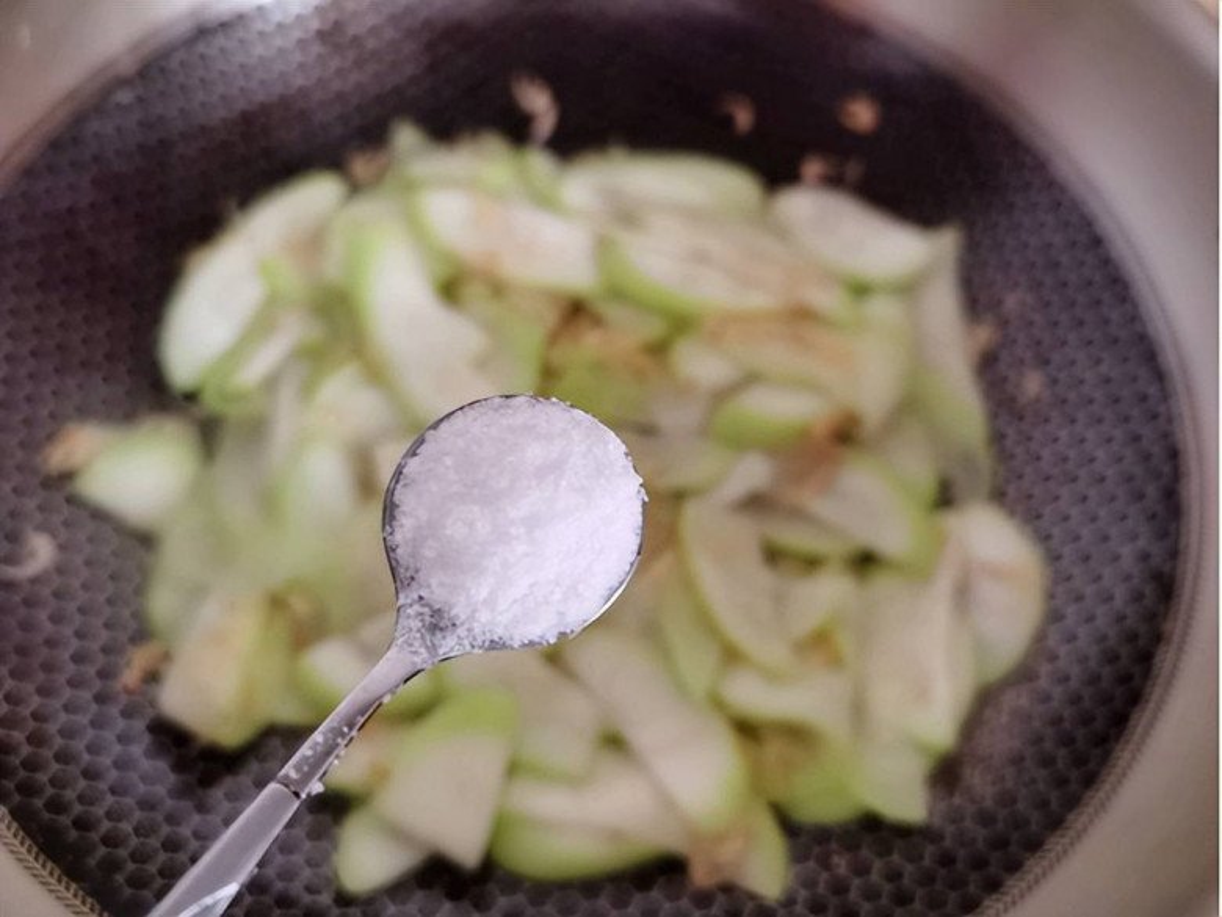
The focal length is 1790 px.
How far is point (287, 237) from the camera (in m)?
0.419
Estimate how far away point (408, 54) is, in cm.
43.7
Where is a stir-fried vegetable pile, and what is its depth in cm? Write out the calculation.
Position in the image: (723, 430)
Edges: (72, 430), (1044, 587)
Size in the image = sqrt((1044 - 72)^2 + (587 - 430)^2) = 985 px
Physical size: about 21.8 cm
Distance = focal length * physical size / size in the image = 1790 * 21.8 / 985 = 39.6 cm
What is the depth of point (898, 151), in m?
0.434
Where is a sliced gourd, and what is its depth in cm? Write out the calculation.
Position in the image: (950, 376)
Edges: (934, 239), (968, 499)
Size in the image = sqrt((968 - 934)^2 + (499 - 239)^2) = 262 px
Physical size: about 6.1 cm
Distance = focal length * physical size / size in the image = 1790 * 6.1 / 262 = 41.7 cm
